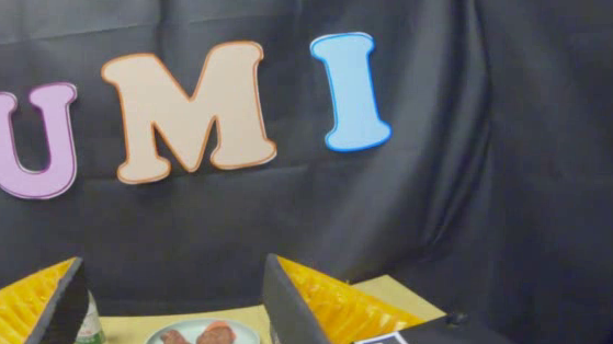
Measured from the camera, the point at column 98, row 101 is 65.0 centimetres away.
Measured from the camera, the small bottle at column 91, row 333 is 48.8 centimetres away.
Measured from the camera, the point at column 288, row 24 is 73.9 centimetres away.
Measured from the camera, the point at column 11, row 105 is 58.9 centimetres away.
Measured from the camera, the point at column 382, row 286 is 86.5 centimetres away.
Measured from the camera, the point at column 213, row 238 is 78.1 centimetres away.
